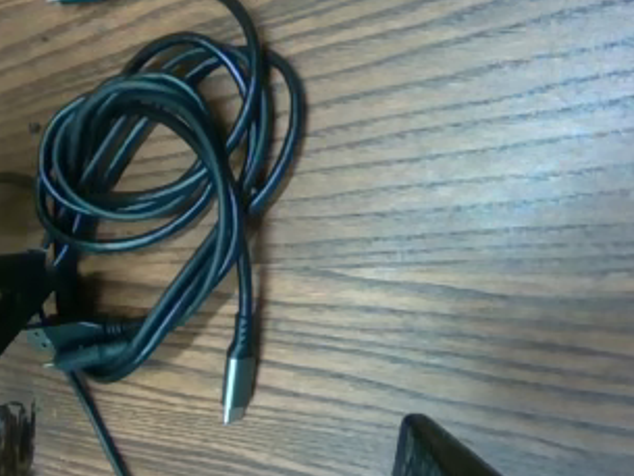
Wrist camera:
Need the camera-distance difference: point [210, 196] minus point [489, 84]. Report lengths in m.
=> About 0.034 m further away.
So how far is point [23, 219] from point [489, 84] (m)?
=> About 0.206 m, straight-line.
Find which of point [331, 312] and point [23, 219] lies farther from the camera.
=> Point [23, 219], by depth.
